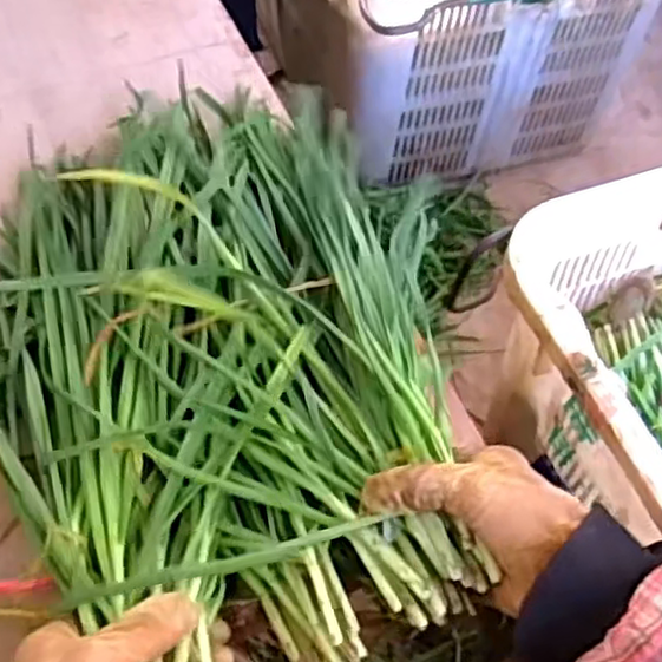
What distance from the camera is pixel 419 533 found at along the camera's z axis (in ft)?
1.288

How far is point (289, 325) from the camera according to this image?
46.9 centimetres

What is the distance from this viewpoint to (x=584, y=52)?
41.62 inches

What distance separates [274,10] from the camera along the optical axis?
1197 mm

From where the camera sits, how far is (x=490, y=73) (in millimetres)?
1025

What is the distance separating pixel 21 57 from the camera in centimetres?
70.6

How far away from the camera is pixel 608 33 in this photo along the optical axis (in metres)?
1.045

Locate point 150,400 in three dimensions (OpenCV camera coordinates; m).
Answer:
(-0.098, 0.039, 0.449)

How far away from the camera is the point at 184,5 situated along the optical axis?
2.447 ft

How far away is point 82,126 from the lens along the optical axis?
2.128ft
